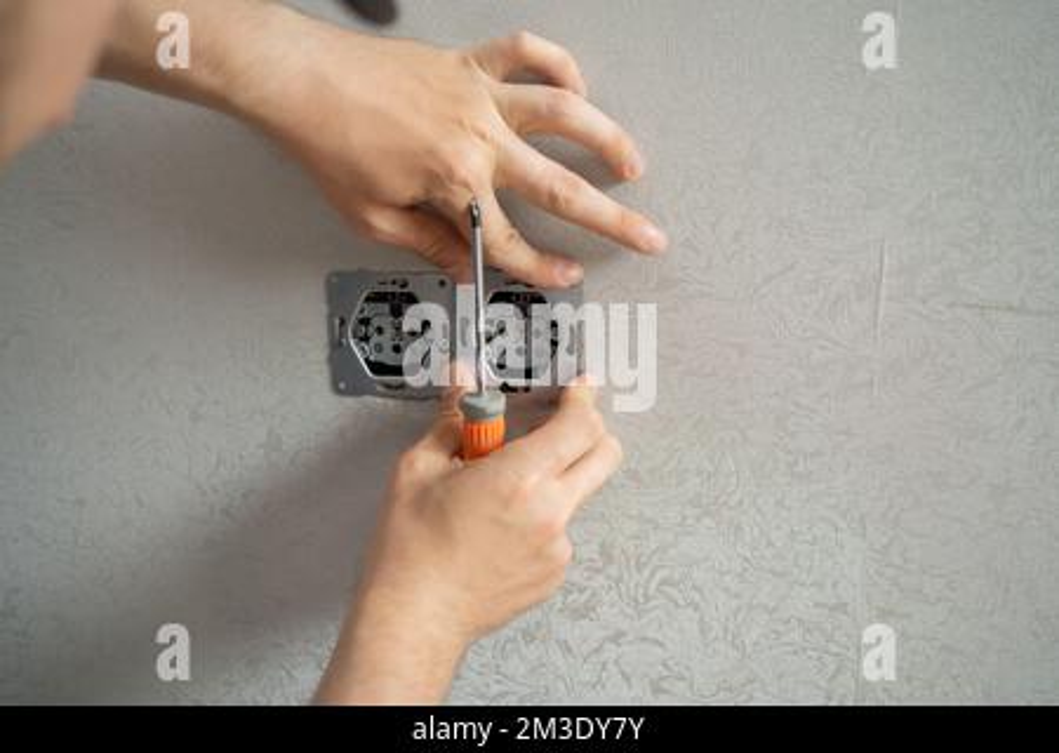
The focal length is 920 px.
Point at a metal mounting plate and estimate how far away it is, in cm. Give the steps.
Location: (394, 335)
Opposite edges: (328, 330), (575, 328)
Size in pixels = sqrt((575 - 328)^2 + (330 - 328)^2) = 247 px
Actual size: about 14.0 cm
Distance = focal length * actual size / size in pixels = 920 * 14.0 / 247 = 52.1 cm
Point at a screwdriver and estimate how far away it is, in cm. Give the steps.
Location: (481, 398)
Opposite edges: (476, 201), (483, 455)
Size in pixels = sqrt((483 - 476)^2 + (455 - 201)^2) = 254 px
Actual size: about 12.4 cm
Distance = focal length * actual size / size in pixels = 920 * 12.4 / 254 = 44.9 cm
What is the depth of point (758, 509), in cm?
51.0
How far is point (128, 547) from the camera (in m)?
0.589
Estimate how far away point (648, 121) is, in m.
0.474
